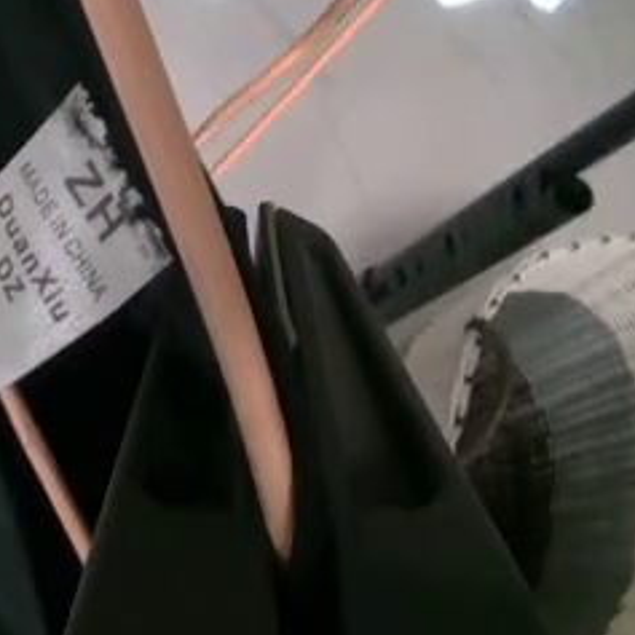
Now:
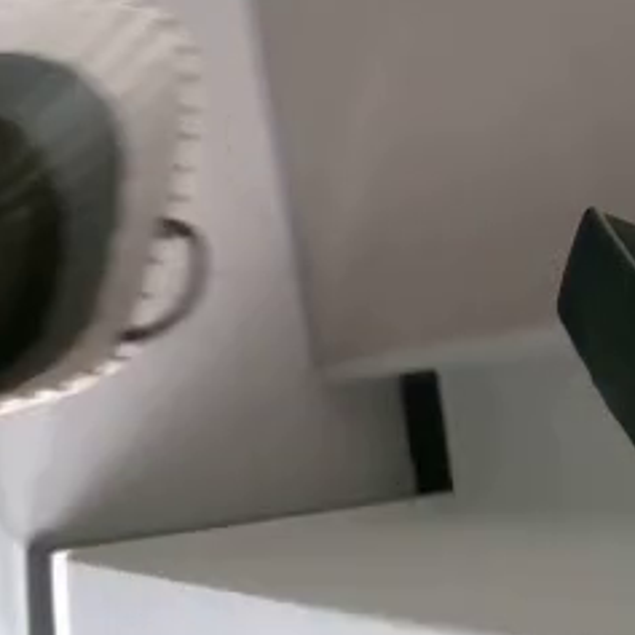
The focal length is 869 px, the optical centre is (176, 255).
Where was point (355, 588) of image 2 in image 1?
out of view
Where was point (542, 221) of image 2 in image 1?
out of view
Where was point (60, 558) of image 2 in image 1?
out of view
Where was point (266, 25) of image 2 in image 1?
out of view
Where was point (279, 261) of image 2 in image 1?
out of view
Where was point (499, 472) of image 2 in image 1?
out of view
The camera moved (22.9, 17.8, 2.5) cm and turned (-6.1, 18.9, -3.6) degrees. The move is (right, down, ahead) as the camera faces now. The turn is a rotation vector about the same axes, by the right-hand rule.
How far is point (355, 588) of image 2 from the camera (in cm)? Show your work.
Match in image 1: out of view, so can't triangulate
Estimated depth ≈ 81.2 cm
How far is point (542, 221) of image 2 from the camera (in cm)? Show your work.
Match in image 1: out of view, so can't triangulate
Estimated depth ≈ 122.6 cm
